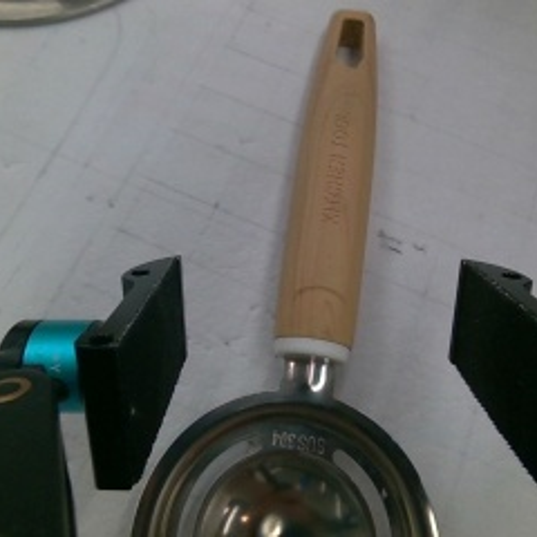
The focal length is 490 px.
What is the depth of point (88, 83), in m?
0.167
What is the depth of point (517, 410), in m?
0.078
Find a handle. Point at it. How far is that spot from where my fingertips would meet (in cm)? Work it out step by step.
Where the fingertips would meet: at (314, 300), depth ~ 11.4 cm
Handle: at (321, 283), depth ~ 12.9 cm
Ahead = object depth - fingertip depth = 12.9 - 11.4 = 1.5 cm
Right of the fingertips ~ 0.3 cm
Down from the fingertips ~ -0.4 cm
Straight-line distance = sqrt(ahead**2 + right**2 + down**2) = sqrt(1.5**2 + 0.3**2 + (-0.4)**2) = 1.6 cm
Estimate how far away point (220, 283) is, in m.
0.147
